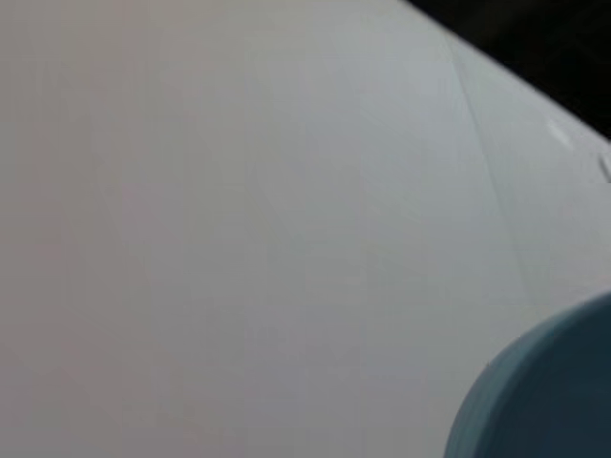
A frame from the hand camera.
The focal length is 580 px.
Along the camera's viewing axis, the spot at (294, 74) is 1004 mm out.
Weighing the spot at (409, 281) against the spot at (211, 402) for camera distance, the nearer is the spot at (211, 402).
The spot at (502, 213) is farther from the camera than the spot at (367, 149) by 197 mm.
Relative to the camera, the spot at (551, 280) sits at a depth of 1181 mm.
